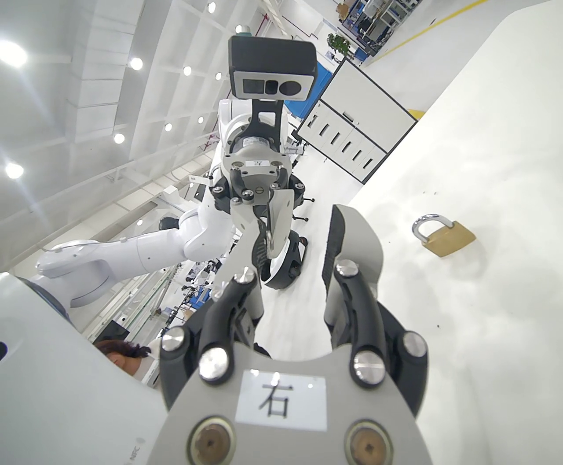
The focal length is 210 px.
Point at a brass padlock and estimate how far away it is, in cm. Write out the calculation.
Position in the image: (454, 236)
Edge pixels: (431, 251), (451, 221)
Size in pixels = √((451 - 431)² + (251 - 221)²) = 36 px
Physical size ≈ 4.1 cm
Depth = focal length × physical size / size in pixels = 210 × 4.1 / 36 = 23.9 cm
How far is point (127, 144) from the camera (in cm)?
392.5
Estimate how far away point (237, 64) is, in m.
0.145
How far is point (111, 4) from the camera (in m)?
2.228
